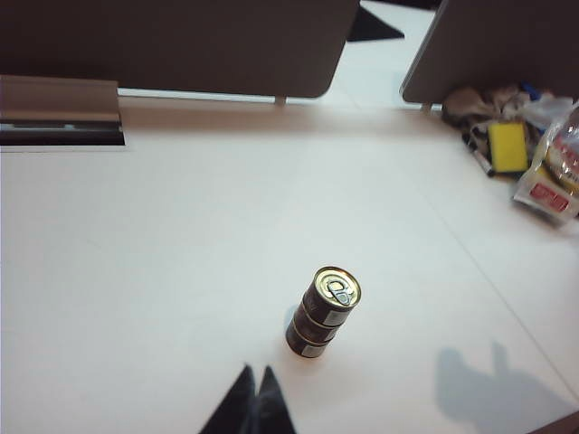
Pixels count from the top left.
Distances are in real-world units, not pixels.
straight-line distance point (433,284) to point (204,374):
36.4cm
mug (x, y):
Mug not found
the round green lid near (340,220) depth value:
Not in the image
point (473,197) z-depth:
82.0cm
